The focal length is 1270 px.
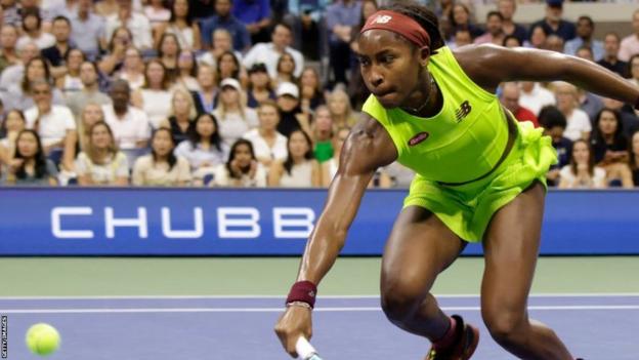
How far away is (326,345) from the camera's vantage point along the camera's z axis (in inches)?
294

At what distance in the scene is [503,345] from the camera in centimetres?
575

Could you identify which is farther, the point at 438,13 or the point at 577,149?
the point at 438,13

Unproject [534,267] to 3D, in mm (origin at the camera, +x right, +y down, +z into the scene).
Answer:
(968, 393, 5754)

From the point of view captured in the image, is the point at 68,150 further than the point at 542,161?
Yes

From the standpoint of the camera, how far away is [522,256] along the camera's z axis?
224 inches

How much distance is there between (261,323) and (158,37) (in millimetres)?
6388

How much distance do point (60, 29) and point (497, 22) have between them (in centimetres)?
490

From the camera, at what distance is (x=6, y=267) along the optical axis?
10883 mm

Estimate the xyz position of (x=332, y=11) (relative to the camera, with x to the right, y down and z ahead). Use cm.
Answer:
(15, -197, 1495)

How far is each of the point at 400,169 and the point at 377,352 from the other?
5177mm

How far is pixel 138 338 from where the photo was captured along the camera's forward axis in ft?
24.8

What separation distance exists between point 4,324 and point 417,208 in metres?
2.64

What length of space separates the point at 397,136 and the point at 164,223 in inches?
246

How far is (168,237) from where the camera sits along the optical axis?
11.4 meters

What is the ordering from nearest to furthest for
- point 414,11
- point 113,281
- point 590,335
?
1. point 414,11
2. point 590,335
3. point 113,281

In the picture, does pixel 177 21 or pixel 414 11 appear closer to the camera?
pixel 414 11

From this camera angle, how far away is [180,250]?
452 inches

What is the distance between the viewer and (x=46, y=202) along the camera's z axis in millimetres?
11297

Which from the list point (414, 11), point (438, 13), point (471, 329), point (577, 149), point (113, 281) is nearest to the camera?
point (414, 11)

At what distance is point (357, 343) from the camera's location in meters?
7.54

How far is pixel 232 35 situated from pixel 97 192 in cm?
368

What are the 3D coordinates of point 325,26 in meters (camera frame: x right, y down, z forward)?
(0.07, -1.82, 15.13)
